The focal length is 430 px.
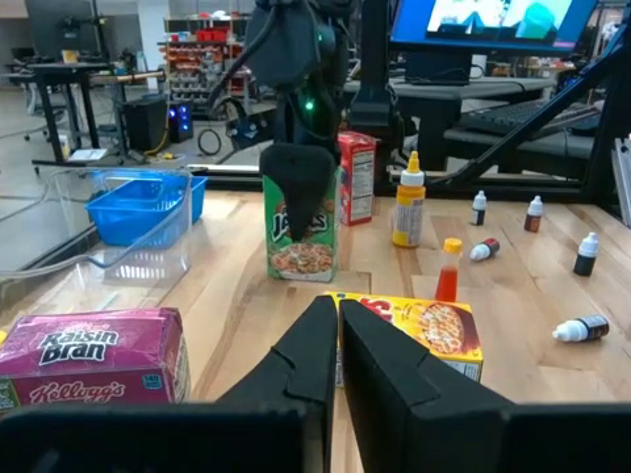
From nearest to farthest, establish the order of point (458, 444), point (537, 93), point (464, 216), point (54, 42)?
point (458, 444) → point (464, 216) → point (537, 93) → point (54, 42)

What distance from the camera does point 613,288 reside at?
1.595ft

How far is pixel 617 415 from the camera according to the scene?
36 millimetres

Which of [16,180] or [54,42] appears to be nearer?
[16,180]

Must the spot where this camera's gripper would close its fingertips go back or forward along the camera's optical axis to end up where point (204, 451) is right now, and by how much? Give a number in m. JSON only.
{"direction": "back", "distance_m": 0.074}

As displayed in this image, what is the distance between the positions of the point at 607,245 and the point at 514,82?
713 millimetres

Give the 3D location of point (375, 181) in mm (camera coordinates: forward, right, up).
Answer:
(764, 105, 97)

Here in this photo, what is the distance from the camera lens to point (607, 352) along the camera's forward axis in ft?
1.284

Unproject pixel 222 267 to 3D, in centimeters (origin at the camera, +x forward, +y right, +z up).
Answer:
(52.5, -11.6, -3.9)

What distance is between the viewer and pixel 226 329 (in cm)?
42.0

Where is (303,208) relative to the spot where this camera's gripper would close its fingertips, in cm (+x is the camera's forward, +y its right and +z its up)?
(32.6, -1.9, 4.9)

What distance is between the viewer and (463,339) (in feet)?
0.963

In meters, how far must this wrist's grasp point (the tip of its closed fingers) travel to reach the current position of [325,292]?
0.367

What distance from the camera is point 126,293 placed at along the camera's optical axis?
18.55 inches

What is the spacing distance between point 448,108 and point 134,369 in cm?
93.8

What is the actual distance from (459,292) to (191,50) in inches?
153.50

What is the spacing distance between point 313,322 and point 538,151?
868 mm

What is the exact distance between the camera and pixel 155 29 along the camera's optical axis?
12.645 ft

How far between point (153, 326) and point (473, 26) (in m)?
0.976

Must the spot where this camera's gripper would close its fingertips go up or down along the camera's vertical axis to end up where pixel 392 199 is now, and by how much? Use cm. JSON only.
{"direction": "up", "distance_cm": 8.4}

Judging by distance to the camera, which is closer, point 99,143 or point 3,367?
point 3,367

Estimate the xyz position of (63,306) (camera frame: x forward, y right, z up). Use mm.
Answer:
(446, -272, -76)

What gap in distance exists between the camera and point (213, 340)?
1.323ft

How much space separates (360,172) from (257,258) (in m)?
0.202

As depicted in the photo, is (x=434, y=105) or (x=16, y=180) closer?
(x=434, y=105)

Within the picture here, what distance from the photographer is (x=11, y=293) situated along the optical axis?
0.395 metres

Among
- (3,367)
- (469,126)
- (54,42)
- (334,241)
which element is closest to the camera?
(3,367)
